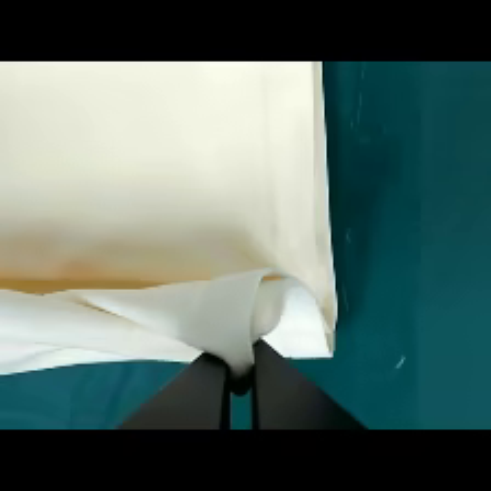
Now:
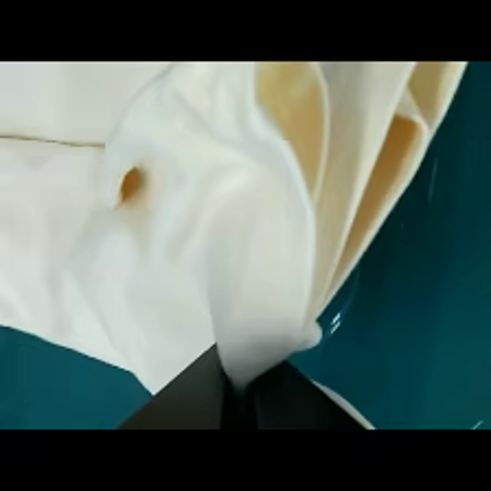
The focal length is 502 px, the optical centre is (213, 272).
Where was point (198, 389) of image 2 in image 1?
on the gripper
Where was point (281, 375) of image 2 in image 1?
on the gripper
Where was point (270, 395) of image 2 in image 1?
on the gripper
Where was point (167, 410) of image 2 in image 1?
on the gripper
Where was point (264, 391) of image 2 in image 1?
on the gripper
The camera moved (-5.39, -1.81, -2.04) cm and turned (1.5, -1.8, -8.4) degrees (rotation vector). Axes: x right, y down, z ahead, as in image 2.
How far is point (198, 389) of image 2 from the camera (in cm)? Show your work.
Same point in image 1: it moves with the camera, so can't triangulate
Depth by eye: about 12.5 cm
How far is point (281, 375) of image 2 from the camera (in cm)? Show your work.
Same point in image 1: it moves with the camera, so can't triangulate
Depth by eye: about 13.3 cm
